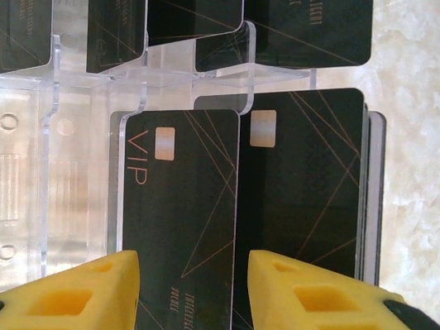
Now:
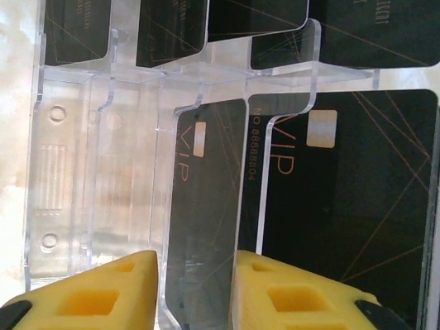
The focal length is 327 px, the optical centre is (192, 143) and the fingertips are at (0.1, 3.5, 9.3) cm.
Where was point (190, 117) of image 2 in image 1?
[139, 122]
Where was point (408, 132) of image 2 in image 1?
[339, 130]
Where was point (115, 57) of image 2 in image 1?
[58, 63]
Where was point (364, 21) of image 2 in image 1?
[299, 22]
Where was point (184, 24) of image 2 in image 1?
[126, 28]
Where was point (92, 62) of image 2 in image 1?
[37, 68]
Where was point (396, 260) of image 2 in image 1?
[332, 254]
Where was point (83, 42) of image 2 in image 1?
[27, 48]
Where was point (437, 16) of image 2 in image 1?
[364, 17]
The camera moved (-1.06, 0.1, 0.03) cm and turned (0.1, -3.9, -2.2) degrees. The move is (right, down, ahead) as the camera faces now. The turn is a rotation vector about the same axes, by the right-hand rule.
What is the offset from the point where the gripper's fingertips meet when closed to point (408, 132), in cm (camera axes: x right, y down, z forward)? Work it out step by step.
In image 1: (339, 130)
Lens distortion: small
Corrected for the turn = (339, 130) rotated by (-0.1, 3.9, 2.2) degrees = (367, 136)
Shift in x = 367 - 408 = -41 px
Pixels from centre = 367 - 192 = 175 px
Depth = (focal length × move right - pixels from centre × move ahead) / shift = (327 × (-1.06) - 175 × 0.03) / (-41) = (-346.62 - 5.25) / (-41) = -351.87 / (-41) = 8.6 cm
Right of the camera = (x - centre x) × depth / focal length = (408 - 192) × 8.6 / 327 = 5.7 cm
Down from the camera = (y - centre y) × depth / focal length = (132 - 143) × 8.6 / 327 = -0.3 cm
Offset = (right, down, depth) - fingertips = (5.7, -0.3, 8.6) - (0.1, 3.5, 9.3) = (5.6, -3.8, -0.7) cm
Would closing now pinch that exact spot? no
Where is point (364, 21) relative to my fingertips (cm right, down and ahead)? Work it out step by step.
In image 1: (299, 22)
Lens distortion: small
Corrected for the turn = (299, 22) rotated by (-0.1, 3.9, 2.2) degrees = (329, 24)
Shift in x = 329 - 364 = -35 px
Pixels from centre = 329 - 192 = 137 px
Depth = (focal length × move right - pixels from centre × move ahead) / shift = (327 × (-1.06) - 137 × 0.03) / (-35) = (-346.62 - 4.11) / (-35) = -350.73 / (-35) = 10.0 cm
Right of the camera = (x - centre x) × depth / focal length = (364 - 192) × 10.0 / 327 = 5.3 cm
Down from the camera = (y - centre y) × depth / focal length = (21 - 143) × 10.0 / 327 = -3.7 cm
Offset = (right, down, depth) - fingertips = (5.3, -3.7, 10.0) - (0.1, 3.5, 9.3) = (5.2, -7.2, 0.7) cm
Would closing now pinch that exact spot? no
